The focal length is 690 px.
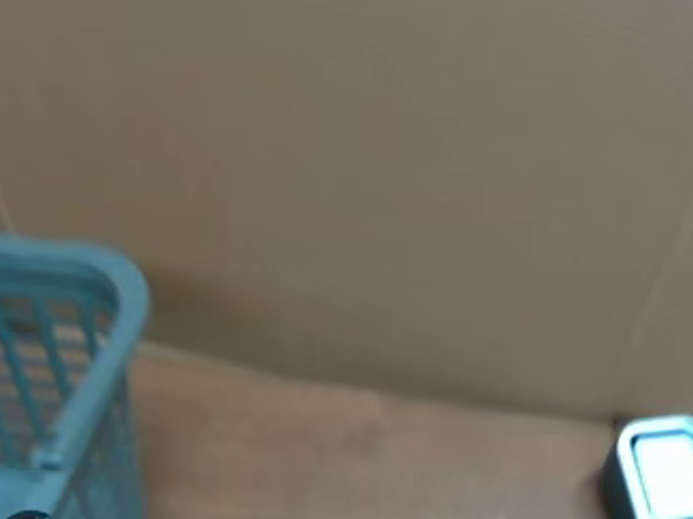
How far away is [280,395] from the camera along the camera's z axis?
2.445ft

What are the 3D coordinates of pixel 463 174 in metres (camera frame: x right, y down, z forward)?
(0.098, -0.070, 0.573)

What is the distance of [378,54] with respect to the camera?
0.53 meters

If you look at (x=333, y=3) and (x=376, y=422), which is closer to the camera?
(x=333, y=3)

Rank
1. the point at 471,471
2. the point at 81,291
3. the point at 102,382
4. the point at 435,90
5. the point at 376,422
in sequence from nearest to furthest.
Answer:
the point at 102,382 → the point at 81,291 → the point at 435,90 → the point at 471,471 → the point at 376,422

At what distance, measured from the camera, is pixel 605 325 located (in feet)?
2.09

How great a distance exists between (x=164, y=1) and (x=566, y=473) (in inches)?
22.06

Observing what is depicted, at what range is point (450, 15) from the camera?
496 millimetres

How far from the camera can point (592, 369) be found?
678mm

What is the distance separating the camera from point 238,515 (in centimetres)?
63.0

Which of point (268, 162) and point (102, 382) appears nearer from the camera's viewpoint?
point (102, 382)

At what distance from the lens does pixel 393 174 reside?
59.1 centimetres

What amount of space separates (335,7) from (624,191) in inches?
10.48

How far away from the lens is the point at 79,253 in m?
0.48

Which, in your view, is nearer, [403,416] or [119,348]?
[119,348]

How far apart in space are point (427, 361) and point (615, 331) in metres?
0.20

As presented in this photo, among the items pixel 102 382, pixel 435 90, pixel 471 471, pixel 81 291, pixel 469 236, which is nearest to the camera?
pixel 102 382

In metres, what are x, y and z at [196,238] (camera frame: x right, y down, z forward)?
(-0.146, -0.020, 0.692)

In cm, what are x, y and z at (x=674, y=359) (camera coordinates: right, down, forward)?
(32.1, 9.7, 64.5)

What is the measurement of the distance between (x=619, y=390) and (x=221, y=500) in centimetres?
41.4

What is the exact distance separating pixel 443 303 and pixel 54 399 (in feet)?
1.16

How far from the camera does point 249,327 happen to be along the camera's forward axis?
0.76 meters

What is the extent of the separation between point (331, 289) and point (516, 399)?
23.6 cm
